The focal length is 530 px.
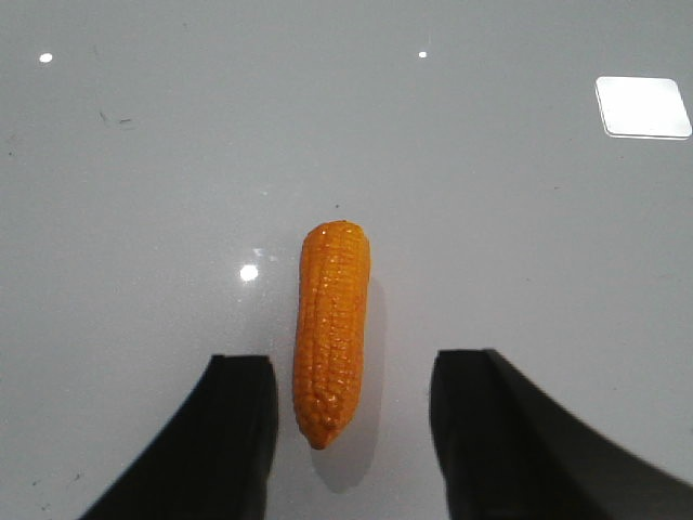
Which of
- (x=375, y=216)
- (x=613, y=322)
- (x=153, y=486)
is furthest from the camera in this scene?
(x=375, y=216)

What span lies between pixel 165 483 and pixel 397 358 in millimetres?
262

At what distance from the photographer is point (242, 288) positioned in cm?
35.7

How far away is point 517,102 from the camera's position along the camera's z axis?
44.8 centimetres

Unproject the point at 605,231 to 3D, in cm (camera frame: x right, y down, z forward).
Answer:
(18.3, -1.1, 37.4)

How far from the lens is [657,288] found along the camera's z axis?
349 mm

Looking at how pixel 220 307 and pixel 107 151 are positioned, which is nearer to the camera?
pixel 220 307

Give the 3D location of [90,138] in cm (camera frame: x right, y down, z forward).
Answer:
(-20.5, -8.9, 43.7)

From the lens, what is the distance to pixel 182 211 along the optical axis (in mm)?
394

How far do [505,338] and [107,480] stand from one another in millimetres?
243

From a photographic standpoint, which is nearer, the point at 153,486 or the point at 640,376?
the point at 153,486

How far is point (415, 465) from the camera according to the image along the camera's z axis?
0.965 ft

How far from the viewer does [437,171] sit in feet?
1.342

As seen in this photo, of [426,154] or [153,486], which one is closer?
[153,486]

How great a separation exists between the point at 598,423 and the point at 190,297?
25.9 centimetres

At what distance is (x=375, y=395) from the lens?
315 mm

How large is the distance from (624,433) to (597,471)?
269mm

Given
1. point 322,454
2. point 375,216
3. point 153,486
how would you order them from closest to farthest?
point 153,486 → point 322,454 → point 375,216

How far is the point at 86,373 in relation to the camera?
0.327m

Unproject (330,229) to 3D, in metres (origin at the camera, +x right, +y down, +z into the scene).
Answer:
(-0.008, -0.011, 0.330)

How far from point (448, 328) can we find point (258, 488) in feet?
0.868

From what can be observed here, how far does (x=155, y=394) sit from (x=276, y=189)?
16.8cm

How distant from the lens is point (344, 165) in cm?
41.5
